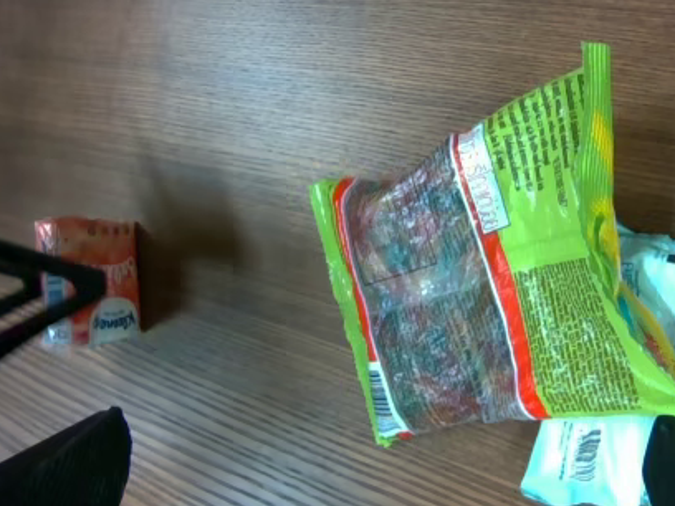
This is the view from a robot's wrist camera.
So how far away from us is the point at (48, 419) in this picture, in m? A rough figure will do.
around 0.39 m
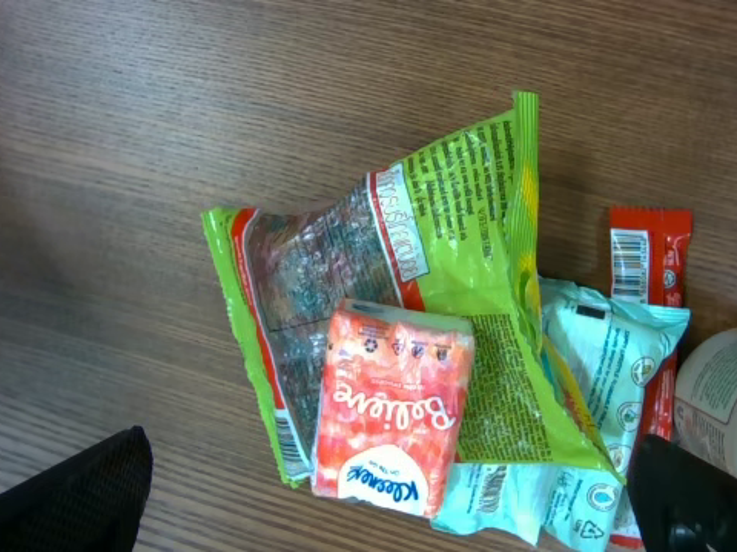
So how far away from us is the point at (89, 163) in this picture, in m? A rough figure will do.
around 0.26 m
